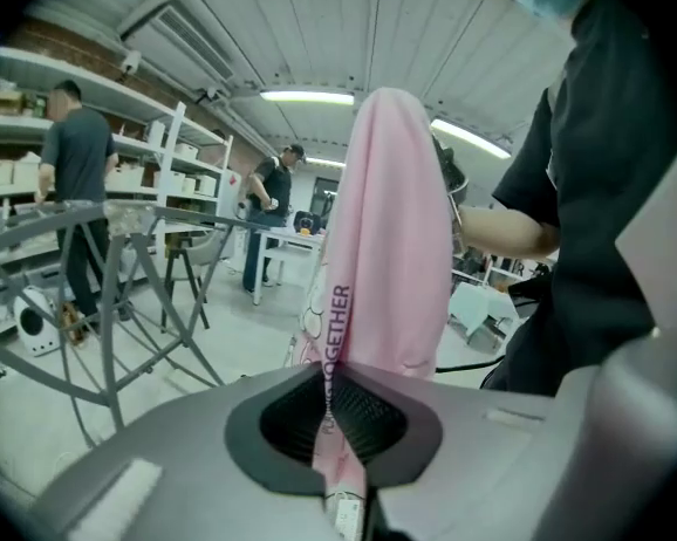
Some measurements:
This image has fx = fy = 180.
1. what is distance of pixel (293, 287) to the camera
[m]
2.36 m
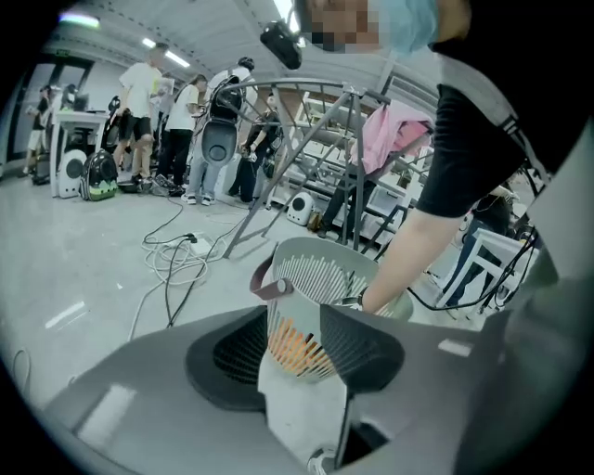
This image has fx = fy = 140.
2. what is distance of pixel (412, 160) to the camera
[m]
1.56 m
